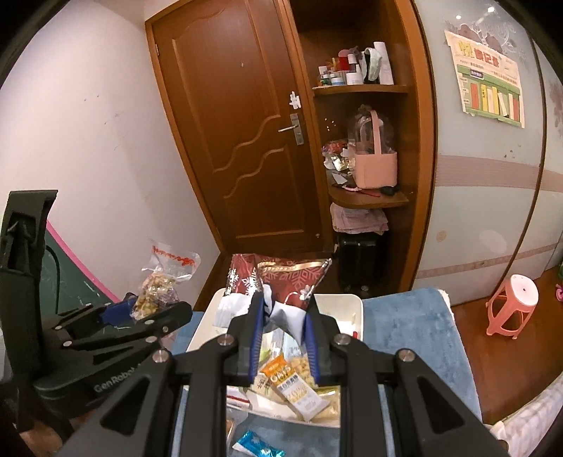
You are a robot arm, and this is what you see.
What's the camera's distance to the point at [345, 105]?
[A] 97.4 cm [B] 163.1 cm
[A] 97.4 cm

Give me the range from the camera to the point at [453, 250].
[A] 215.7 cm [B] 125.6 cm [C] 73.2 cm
[C] 73.2 cm

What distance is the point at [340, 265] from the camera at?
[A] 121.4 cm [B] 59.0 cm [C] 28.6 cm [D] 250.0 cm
[A] 121.4 cm

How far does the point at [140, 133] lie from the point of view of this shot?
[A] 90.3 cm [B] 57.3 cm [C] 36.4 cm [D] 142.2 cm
[A] 90.3 cm

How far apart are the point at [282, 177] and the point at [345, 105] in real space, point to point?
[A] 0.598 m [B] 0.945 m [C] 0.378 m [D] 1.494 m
[A] 0.598 m

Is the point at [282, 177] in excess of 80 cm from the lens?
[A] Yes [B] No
[A] Yes

